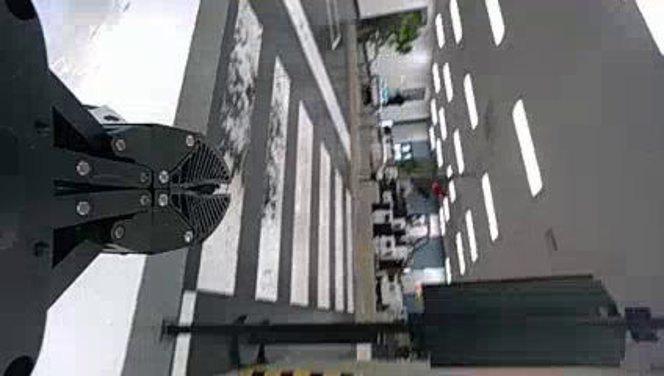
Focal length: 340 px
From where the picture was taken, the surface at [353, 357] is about 5737 millimeters away.
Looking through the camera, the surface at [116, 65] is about 482 millimeters away.
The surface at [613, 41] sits 2541 millimeters from the camera.
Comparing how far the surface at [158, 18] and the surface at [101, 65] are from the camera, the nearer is the surface at [101, 65].
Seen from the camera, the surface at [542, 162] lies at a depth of 4003 millimeters.
